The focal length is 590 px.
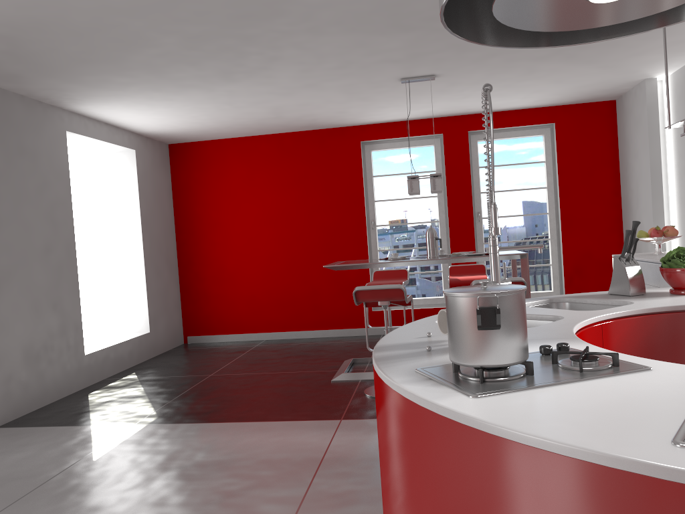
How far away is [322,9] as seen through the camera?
3.56m

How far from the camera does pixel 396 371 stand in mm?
1488

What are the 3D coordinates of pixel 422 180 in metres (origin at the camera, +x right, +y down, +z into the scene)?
(0.99, -0.95, 7.34)

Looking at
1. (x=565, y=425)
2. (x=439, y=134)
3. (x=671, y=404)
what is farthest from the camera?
(x=439, y=134)

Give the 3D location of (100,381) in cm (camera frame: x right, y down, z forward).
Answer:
(-236, 121, 577)

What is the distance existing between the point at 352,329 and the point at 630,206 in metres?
3.51

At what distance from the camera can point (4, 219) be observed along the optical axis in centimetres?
464

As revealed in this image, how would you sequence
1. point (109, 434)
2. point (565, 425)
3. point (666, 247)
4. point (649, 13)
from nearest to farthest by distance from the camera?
point (565, 425)
point (649, 13)
point (109, 434)
point (666, 247)

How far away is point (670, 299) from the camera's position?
2417 mm

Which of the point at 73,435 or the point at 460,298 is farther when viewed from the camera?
the point at 73,435

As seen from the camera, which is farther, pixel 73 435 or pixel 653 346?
pixel 73 435

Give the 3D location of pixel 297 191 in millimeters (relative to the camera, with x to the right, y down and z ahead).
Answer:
(-567, -828, 7453)

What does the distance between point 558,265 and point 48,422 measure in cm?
563

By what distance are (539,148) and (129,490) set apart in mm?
5895

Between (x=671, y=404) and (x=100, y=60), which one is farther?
(x=100, y=60)

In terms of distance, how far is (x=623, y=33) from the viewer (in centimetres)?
141

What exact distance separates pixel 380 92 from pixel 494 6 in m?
4.66

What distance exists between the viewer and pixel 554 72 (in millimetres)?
5427

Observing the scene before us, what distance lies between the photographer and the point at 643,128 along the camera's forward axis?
6043 mm

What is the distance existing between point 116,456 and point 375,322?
4.19m

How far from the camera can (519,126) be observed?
7.05m

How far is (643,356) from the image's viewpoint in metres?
2.23

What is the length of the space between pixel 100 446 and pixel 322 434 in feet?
4.71
